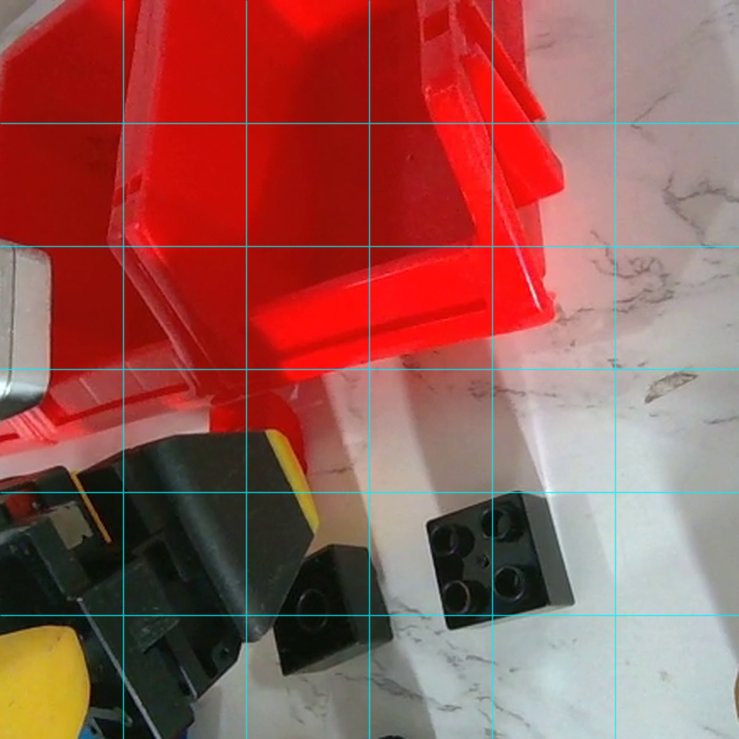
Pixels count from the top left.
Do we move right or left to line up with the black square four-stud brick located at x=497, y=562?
right
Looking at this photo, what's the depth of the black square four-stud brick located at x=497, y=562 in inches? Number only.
7.1
